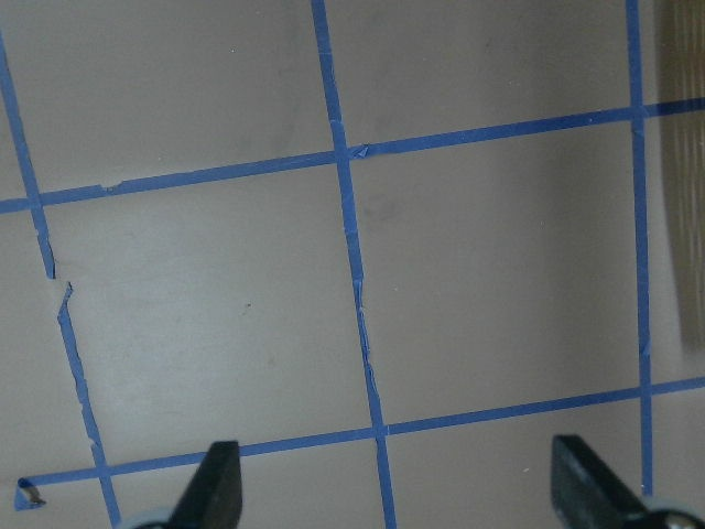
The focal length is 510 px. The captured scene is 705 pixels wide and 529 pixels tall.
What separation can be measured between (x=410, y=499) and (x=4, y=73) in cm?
48.5

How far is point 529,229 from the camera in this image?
42.2 cm

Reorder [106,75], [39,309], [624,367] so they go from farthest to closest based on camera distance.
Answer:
[624,367] > [39,309] > [106,75]

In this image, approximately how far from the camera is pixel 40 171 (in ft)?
1.31

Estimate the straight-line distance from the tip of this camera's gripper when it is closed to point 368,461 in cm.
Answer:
31.9

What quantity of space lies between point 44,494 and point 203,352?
0.649 ft

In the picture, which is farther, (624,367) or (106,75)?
(624,367)

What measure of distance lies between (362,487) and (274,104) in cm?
33.9

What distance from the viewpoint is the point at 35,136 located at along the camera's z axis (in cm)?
39.5

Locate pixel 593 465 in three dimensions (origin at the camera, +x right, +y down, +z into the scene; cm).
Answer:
(5.8, 4.9, 12.5)

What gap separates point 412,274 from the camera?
426 millimetres

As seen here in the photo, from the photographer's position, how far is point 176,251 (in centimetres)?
41.5

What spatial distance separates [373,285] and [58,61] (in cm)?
29.7

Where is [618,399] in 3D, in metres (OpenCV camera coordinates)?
(0.234, 0.120, 0.454)

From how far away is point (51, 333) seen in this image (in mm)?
424

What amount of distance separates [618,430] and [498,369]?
0.13 m

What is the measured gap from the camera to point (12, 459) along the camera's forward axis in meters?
0.44

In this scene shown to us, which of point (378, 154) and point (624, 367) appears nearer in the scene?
point (378, 154)

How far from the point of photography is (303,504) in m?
0.46

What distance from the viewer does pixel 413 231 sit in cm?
41.9

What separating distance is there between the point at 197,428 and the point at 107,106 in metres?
0.27

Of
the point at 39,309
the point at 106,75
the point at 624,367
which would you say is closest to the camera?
the point at 106,75

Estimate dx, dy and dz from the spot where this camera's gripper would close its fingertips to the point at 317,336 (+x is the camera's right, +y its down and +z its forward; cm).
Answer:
(-4.3, 0.3, 27.3)

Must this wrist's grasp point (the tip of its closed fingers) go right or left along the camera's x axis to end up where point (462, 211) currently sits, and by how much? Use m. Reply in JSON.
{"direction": "right", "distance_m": 0.076}

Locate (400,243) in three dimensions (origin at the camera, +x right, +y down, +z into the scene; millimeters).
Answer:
(37, -18, 421)

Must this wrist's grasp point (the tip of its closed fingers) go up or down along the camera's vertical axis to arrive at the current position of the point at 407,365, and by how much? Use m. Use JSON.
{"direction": "down", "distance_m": 0.029}
